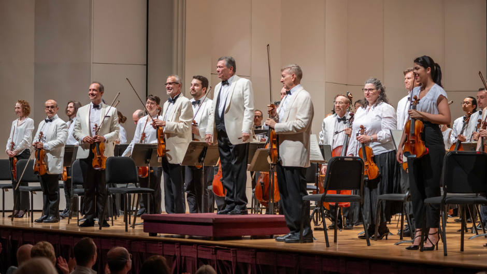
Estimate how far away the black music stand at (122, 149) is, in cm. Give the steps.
Opposite edges: (114, 145), (129, 145)
True span ≈ 20.6 cm
Span in the image = 129 − 114 = 15 px
Focal length ≈ 1080 px
Distance from the camera = focal length × true span / span in the image = 1080 × 20.6 / 15 = 1483.2 cm
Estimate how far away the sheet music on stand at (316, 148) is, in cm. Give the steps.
Opposite edges: (310, 134), (321, 162)
True span ≈ 33.1 cm
Span in the image = √((321 − 310)² + (162 − 134)²) = 30 px
Distance from the camera = focal length × true span / span in the image = 1080 × 33.1 / 30 = 1191.6 cm
